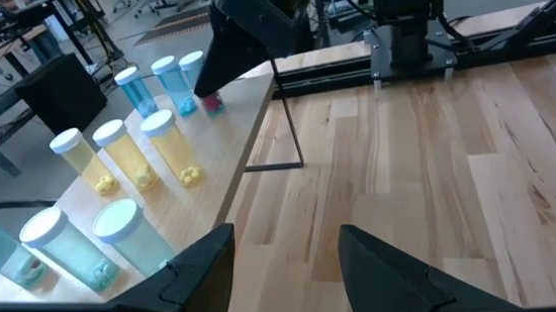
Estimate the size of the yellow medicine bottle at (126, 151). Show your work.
True size ≈ 6.3 cm
Edge pixels: (103, 125), (154, 182)
Apparent size = √((154 - 103)² + (182 - 125)²) = 76 px
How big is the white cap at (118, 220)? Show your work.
True size ≈ 2.5 cm
Edge pixels: (100, 239), (136, 203)
Apparent size = √((136 - 100)² + (239 - 203)²) = 51 px
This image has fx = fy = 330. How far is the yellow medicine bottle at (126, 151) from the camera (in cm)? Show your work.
Distance = focal length × true size / apparent size = 330 × 6.3 / 76 = 27.4 cm
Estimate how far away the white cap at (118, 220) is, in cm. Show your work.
Distance = focal length × true size / apparent size = 330 × 2.5 / 51 = 16.2 cm
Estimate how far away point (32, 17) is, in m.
3.44
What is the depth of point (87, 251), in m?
0.21
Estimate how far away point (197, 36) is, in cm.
379.2
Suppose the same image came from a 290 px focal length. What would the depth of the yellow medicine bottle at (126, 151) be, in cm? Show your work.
Distance = focal length × true size / apparent size = 290 × 6.3 / 76 = 24.0 cm
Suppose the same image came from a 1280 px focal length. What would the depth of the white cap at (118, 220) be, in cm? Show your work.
Distance = focal length × true size / apparent size = 1280 × 2.5 / 51 = 62.7 cm
